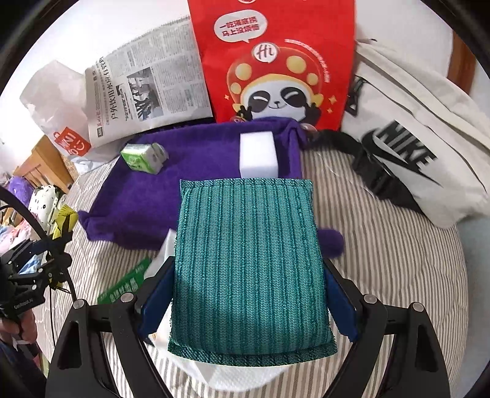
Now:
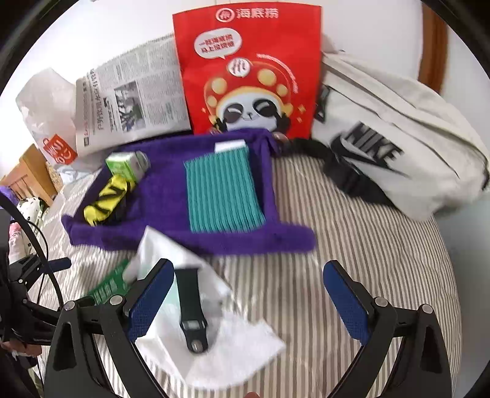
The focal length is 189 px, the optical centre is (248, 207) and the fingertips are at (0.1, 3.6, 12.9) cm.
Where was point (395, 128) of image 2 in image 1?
[429, 131]
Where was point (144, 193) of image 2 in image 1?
[164, 185]
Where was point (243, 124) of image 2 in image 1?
[269, 112]
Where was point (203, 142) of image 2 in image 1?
[226, 131]
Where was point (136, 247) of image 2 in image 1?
[159, 247]
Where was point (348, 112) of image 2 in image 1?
[382, 107]
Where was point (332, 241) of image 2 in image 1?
[359, 245]
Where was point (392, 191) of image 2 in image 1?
[421, 196]
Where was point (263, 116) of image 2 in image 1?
[292, 105]
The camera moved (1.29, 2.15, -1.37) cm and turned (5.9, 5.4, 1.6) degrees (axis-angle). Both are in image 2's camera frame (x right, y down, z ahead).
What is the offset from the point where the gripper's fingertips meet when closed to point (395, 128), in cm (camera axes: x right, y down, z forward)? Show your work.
In image 1: (429, 131)
Lens distortion: too large to triangulate
Estimated depth ≈ 19.0 cm
Right of the camera ≈ 21.0 cm
Down from the camera ≈ -11.3 cm
From the fingertips = (right, down, depth) − fingertips = (21.0, -11.3, 19.0) − (0.1, 3.6, 12.9) = (20.9, -14.9, 6.1) cm
Between the fingers? no
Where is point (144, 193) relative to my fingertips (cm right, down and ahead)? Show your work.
In image 1: (164, 185)
Lens distortion: large, but it mostly cancels out here
Without the rotation = (164, 185) rotated by (-5.9, -5.4, -1.6) degrees = (142, 207)
Shift in y = 207 − 193 = 14 px
Pixels from centre = 207 − 207 = 0 px
Depth = (focal length × move down − pixels from centre × move ahead) / shift = (189 × 2.15 − 0 × (-1.37)) / 14 = (406.35 − 0) / 14 = 406.35 / 14 = 29.0 cm
Right of the camera ≈ -18.0 cm
Down from the camera ≈ -2.5 cm
From the fingertips = (right, down, depth) − fingertips = (-18.0, -2.5, 29.0) − (0.1, 3.6, 12.9) = (-18.1, -6.1, 16.1) cm
Between the fingers? no
